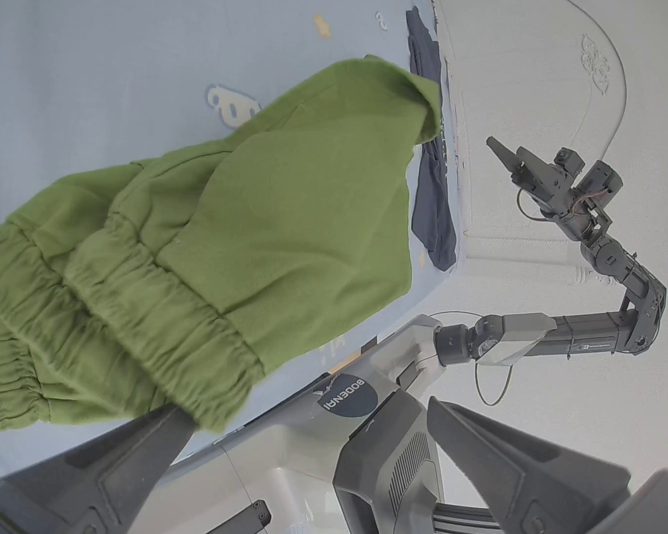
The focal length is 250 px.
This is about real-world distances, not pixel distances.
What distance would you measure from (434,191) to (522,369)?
669 millimetres

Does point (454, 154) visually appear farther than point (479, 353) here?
Yes

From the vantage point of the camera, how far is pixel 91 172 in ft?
0.287

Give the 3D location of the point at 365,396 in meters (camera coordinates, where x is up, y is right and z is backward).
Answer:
(-0.156, 0.040, -0.286)

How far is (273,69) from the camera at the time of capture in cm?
20.0

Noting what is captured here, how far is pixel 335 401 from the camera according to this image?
269mm

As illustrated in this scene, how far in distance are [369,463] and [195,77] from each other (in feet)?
1.161

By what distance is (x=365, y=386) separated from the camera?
0.305 meters

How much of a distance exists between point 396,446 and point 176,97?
36.2 centimetres

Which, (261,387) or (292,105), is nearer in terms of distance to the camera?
(292,105)

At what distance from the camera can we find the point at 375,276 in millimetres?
364

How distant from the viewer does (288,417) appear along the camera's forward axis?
9.11 inches

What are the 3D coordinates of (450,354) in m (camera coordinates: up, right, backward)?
(-0.180, 0.246, -0.492)

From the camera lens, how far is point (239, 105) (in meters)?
0.178

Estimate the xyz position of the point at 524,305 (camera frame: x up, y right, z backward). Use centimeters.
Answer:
(-12.6, 66.7, -77.0)

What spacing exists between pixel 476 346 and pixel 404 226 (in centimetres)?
28.4

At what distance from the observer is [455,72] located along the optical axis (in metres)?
0.774

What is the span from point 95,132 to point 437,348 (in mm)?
593

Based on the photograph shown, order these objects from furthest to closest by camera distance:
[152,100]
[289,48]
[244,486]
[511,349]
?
[511,349], [289,48], [244,486], [152,100]

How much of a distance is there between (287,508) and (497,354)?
0.449m

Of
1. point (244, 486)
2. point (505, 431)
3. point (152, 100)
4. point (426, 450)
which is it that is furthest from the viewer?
point (426, 450)

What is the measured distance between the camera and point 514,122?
2.276 feet
